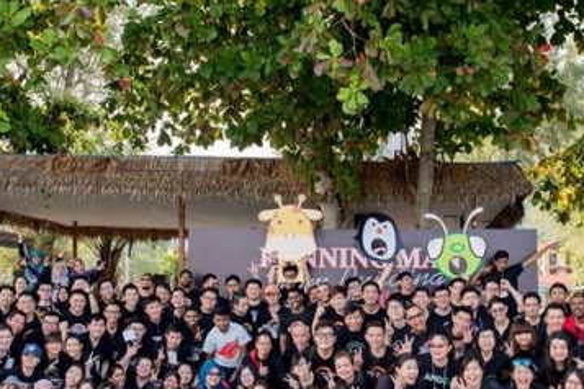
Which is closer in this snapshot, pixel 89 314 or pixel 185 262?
pixel 89 314

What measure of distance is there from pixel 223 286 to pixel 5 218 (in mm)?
5947

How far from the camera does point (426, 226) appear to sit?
11.0m

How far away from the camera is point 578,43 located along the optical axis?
33.8 feet

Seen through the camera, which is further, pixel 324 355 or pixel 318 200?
pixel 318 200

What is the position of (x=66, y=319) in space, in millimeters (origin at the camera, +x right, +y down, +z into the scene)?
(-2047, 1134, 8565)

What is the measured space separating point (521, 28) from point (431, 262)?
7.96 ft

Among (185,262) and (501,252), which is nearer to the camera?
(501,252)

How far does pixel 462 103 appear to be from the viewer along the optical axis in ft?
29.9

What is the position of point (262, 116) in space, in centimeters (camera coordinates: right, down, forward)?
(-32, -83, 1032)

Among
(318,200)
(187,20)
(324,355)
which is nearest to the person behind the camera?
(324,355)

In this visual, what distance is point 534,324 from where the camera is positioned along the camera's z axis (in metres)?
7.79

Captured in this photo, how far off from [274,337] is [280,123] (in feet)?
9.86

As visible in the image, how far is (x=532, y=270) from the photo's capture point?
10.1m

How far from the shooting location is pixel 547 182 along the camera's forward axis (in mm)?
12770

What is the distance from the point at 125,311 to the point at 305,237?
1.95 meters

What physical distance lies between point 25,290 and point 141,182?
275cm

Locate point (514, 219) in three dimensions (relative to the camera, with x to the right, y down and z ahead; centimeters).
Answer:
(303, 35, 1324)

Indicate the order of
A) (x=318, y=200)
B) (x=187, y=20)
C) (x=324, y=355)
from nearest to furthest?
(x=324, y=355) → (x=187, y=20) → (x=318, y=200)

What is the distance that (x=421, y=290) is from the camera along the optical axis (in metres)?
8.53

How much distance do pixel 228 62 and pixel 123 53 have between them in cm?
127

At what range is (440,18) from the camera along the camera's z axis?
28.6 feet

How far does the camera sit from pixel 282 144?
10479 mm
